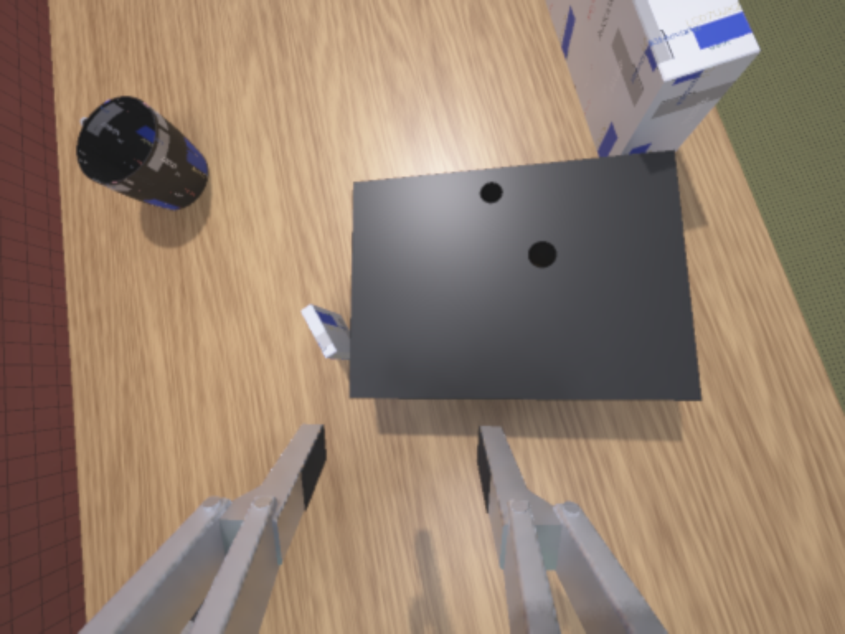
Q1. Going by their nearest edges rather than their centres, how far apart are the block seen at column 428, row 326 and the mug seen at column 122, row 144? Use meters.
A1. Roughly 0.173 metres

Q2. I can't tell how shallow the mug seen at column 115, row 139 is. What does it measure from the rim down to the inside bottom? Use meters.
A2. Roughly 0.062 metres

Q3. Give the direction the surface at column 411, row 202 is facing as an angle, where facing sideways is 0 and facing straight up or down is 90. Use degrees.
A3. Roughly 90°

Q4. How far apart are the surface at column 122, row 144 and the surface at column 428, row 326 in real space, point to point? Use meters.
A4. Roughly 0.347 metres

